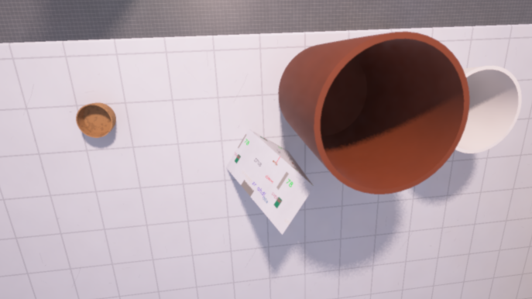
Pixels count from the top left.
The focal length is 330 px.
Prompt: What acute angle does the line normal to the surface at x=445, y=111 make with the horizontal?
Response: 1°.

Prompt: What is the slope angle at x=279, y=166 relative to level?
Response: 64°.

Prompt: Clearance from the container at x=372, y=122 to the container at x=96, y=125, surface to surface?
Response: 0.171m.

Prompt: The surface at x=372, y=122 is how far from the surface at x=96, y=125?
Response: 0.286m.

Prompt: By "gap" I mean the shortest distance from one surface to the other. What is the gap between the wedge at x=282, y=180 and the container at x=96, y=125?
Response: 0.125m.

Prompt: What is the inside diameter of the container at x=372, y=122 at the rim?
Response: 0.102m.

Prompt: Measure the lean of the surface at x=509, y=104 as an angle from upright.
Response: 7°.

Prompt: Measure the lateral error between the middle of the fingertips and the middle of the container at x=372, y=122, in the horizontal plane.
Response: 0.127m.

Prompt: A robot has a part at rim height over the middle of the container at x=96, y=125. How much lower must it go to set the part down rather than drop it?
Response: 0.014m.

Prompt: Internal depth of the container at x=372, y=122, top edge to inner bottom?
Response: 0.150m.

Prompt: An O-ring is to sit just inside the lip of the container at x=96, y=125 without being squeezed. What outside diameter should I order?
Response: 0.032m.

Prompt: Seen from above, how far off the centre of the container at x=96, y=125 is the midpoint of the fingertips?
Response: 0.127m.

